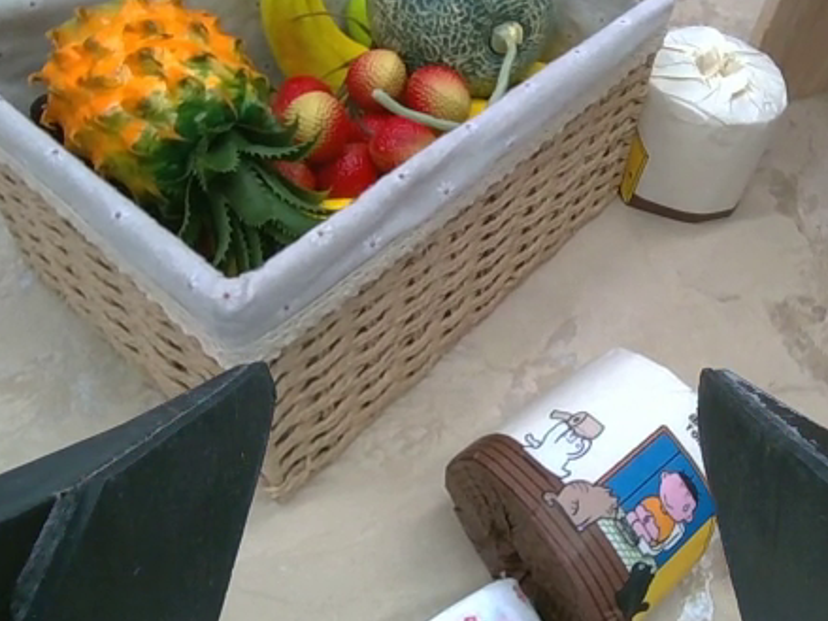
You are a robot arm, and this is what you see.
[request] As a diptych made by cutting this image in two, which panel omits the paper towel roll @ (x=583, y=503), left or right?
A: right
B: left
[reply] B: left
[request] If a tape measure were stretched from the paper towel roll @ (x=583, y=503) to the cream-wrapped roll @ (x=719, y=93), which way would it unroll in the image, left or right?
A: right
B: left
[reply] A: right
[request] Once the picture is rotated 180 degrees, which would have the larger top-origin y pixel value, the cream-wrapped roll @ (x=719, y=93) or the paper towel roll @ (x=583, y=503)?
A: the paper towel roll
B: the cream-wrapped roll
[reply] B: the cream-wrapped roll
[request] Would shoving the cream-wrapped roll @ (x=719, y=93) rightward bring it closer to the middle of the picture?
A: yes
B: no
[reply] B: no
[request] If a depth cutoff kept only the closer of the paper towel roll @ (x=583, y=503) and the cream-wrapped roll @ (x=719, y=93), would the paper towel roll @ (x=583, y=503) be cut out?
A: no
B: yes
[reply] A: no
